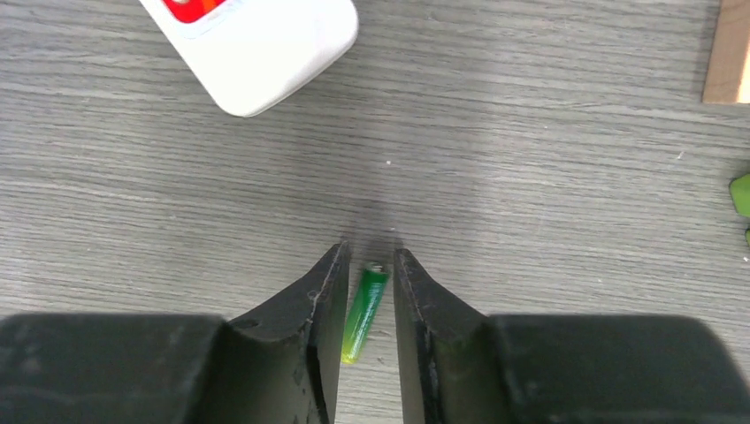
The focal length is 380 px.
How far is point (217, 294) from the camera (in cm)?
15.9
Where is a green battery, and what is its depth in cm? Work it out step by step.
Location: (373, 282)
Endpoints: (346, 363), (379, 263)
Size in the image = sqrt((379 - 346)**2 + (363 - 263)**2) = 105 px
Physical size ~ 4.5 cm
Depth = focal length * physical size / size in the image = 380 * 4.5 / 105 = 16.3 cm
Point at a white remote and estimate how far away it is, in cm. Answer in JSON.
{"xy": [256, 46], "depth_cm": 11.7}
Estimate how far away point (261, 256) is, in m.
0.153
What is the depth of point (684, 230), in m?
0.147
